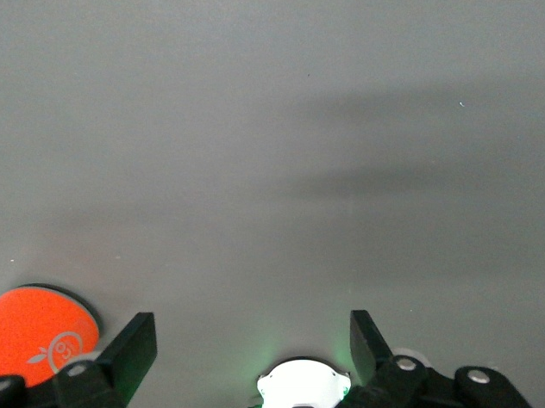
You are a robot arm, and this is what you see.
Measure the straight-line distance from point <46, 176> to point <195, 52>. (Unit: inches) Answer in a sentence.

It comes to 11.3 inches.

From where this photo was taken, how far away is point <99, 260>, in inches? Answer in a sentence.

That's 21.8 inches.

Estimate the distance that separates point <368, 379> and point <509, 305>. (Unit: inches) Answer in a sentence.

I'd say 22.7 inches.

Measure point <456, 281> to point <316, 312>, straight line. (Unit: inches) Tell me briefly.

Best guess: 9.3 inches.

